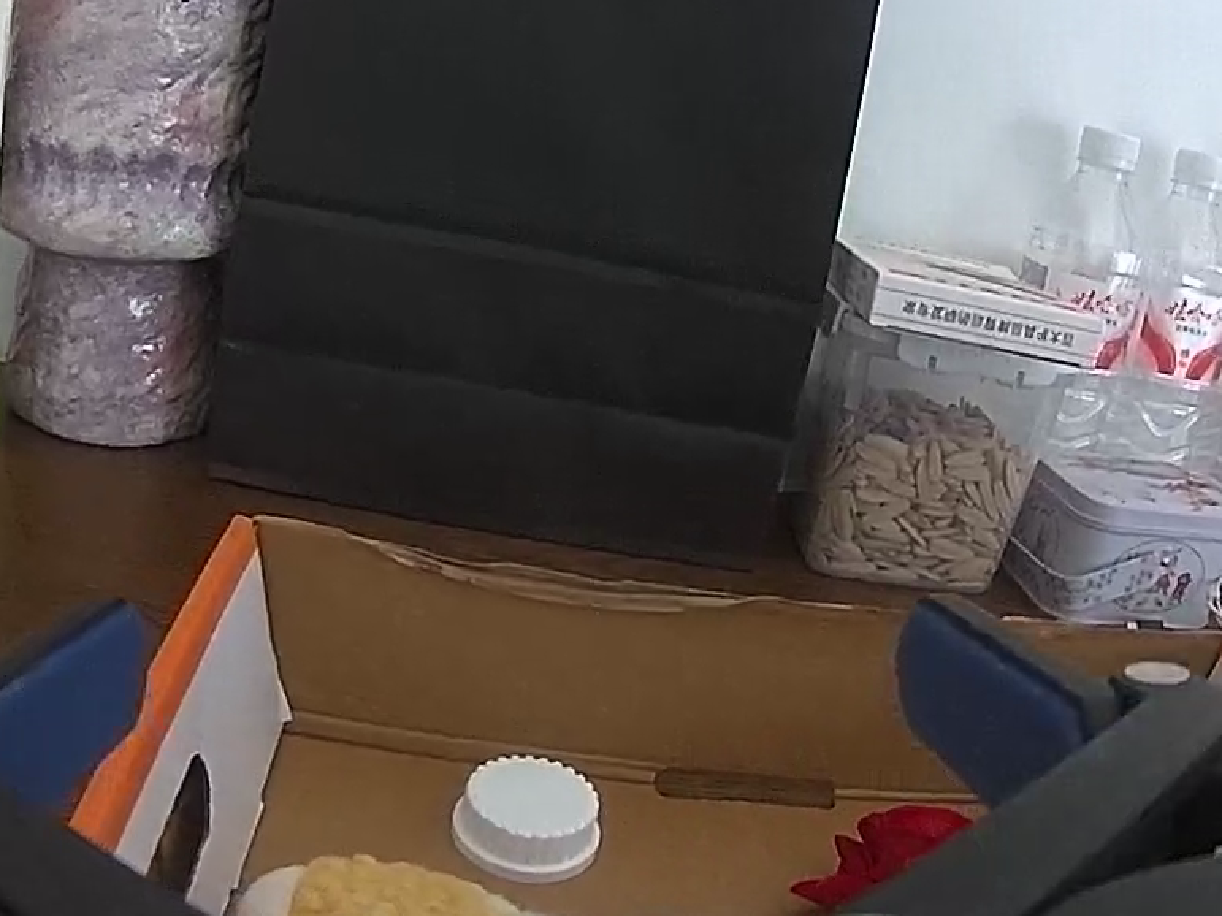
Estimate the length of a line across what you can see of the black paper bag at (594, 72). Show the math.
Actual span ≈ 24.9 cm
Edge pixels: (274, 15), (855, 120)
Apparent span = √((855 - 274)² + (120 - 15)²) = 590 px
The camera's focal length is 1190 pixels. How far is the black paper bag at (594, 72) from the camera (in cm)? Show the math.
Depth = focal length · actual span / apparent span = 1190 · 24.9 / 590 = 50.2 cm
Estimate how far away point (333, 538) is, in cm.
32.8
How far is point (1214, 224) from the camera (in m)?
0.573
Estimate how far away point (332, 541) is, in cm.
32.8
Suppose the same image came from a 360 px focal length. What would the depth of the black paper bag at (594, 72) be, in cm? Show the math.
Depth = focal length · actual span / apparent span = 360 · 24.9 / 590 = 15.2 cm
